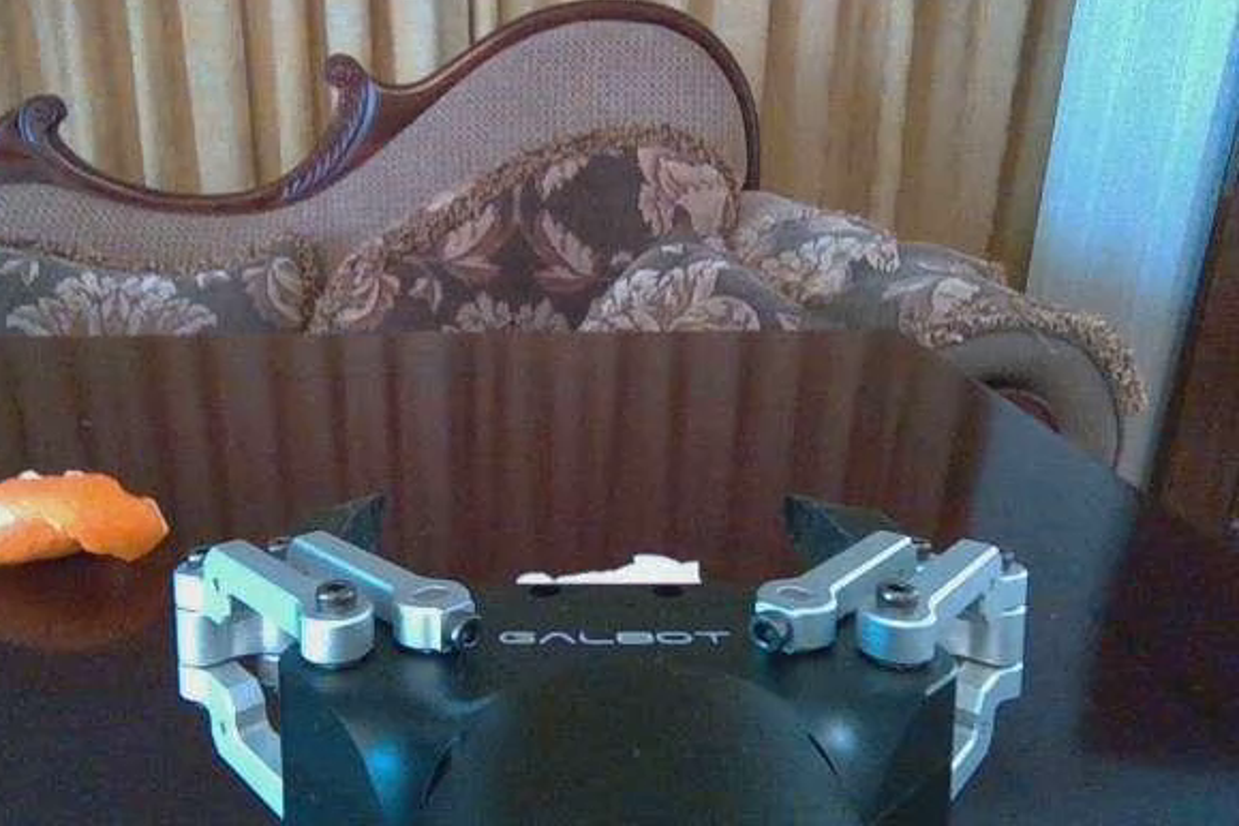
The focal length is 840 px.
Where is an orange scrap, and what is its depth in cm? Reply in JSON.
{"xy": [52, 521], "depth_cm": 26.0}
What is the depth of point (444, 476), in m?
0.341
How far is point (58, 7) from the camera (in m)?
1.965
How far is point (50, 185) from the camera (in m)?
1.561
